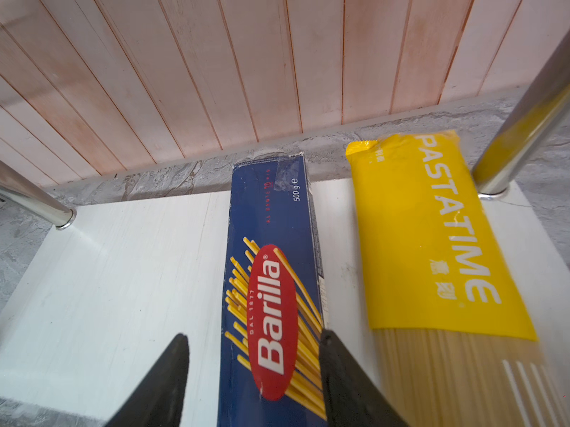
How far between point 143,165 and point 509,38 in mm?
580

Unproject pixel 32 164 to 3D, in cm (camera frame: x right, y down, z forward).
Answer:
(-52.2, -9.5, 42.0)

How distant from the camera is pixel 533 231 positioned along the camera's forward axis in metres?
0.195

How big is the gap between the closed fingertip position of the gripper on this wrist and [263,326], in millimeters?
55

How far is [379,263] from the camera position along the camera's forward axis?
0.177 m

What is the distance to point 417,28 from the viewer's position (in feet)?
1.030

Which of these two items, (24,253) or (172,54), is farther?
(24,253)

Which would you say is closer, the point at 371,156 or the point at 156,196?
the point at 371,156

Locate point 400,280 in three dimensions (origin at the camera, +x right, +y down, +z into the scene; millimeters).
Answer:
(71, 40, 165)

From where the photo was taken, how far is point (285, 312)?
148mm

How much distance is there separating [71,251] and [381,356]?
330mm

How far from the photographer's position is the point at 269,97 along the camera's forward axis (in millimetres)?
362

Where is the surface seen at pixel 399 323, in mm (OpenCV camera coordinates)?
(65, 61, 153)

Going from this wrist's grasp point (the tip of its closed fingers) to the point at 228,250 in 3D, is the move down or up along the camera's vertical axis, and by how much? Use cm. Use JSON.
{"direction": "up", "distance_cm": 2.1}

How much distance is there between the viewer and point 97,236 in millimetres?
258

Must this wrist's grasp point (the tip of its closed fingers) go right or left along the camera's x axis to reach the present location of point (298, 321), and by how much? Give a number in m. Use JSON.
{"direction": "right", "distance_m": 0.022}

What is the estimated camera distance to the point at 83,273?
0.234 metres

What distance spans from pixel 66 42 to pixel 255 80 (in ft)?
0.841

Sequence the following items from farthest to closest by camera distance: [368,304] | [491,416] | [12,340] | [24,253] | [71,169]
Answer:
[71,169]
[24,253]
[12,340]
[368,304]
[491,416]

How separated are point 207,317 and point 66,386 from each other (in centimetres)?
13.3

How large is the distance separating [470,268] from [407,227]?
3.8 centimetres

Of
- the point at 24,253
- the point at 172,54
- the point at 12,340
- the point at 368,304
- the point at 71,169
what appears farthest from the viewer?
the point at 71,169

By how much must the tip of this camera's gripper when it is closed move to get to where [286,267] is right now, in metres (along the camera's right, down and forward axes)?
(0.015, -0.015, 0.069)

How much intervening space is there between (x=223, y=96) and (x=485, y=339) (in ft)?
1.218

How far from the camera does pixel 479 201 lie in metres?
0.187

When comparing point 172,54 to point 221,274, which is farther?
point 172,54

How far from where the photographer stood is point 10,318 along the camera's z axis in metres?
0.218
